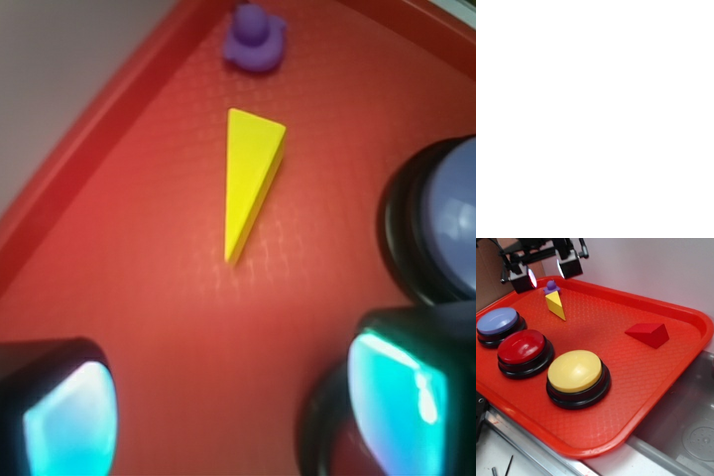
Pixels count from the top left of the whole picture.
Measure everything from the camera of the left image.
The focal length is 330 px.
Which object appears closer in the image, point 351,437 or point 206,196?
point 351,437

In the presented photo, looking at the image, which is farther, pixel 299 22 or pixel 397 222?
pixel 299 22

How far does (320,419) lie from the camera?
0.13 meters

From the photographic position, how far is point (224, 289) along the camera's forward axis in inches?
6.30

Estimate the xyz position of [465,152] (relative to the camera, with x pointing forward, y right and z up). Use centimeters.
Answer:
(12.9, 9.3, 3.5)

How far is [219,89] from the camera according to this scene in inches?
7.01

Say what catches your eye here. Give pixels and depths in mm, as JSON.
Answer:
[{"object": "wedge", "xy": [249, 178], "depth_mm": 137}]

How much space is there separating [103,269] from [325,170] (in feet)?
0.41

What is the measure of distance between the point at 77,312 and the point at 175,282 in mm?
52

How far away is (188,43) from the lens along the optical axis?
0.18 meters

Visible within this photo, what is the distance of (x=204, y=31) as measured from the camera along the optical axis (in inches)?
7.17

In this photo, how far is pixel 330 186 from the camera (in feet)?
0.54

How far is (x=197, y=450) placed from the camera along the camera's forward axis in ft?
0.49

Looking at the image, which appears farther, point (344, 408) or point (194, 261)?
point (194, 261)

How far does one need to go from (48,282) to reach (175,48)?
14.2 centimetres

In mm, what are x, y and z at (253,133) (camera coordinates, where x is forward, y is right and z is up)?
(139, 7, 44)

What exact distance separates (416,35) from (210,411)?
0.739ft

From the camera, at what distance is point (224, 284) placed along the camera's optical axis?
160 mm
